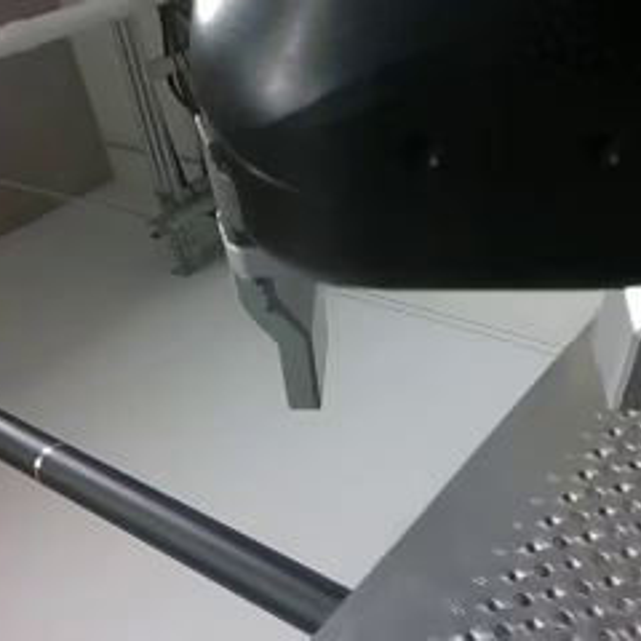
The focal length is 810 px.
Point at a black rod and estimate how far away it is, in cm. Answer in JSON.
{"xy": [295, 594], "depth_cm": 42.9}
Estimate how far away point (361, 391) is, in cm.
170.0
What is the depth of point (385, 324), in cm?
189.5
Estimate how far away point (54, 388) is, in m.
1.82
